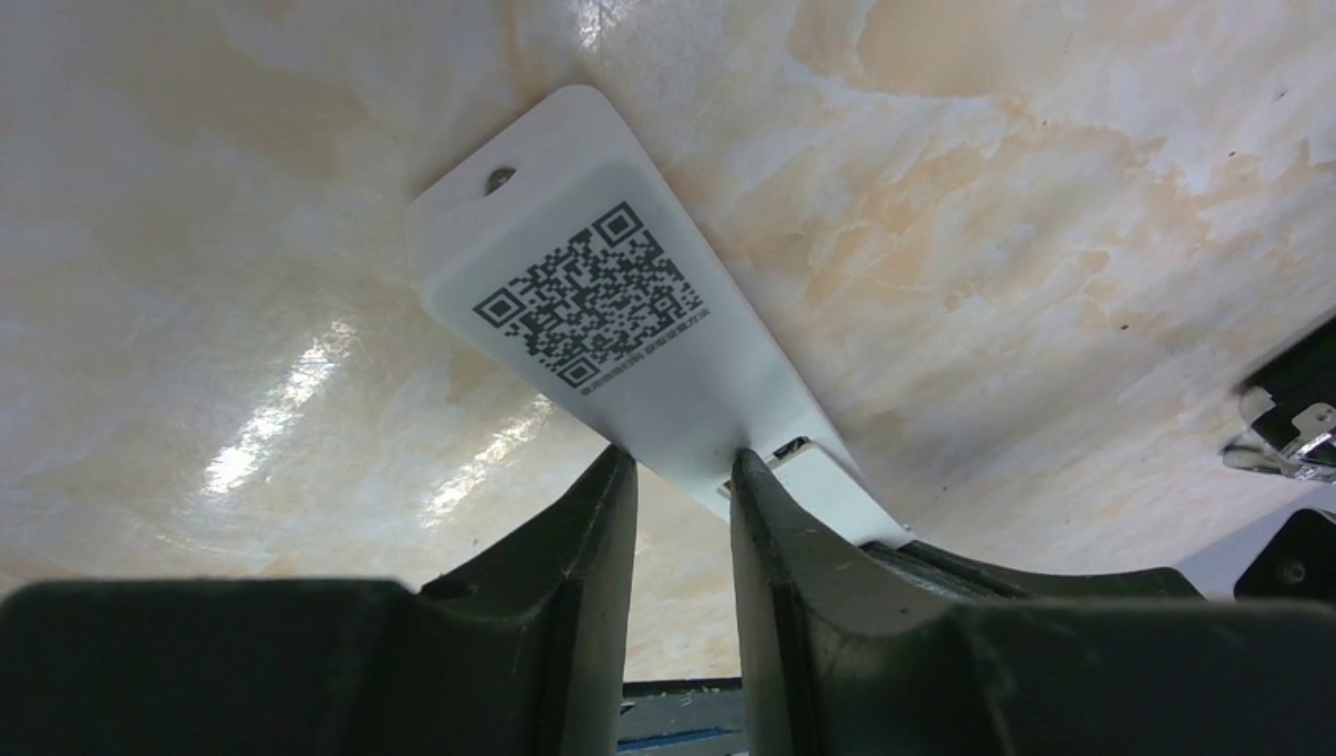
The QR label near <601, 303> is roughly 25 mm across.
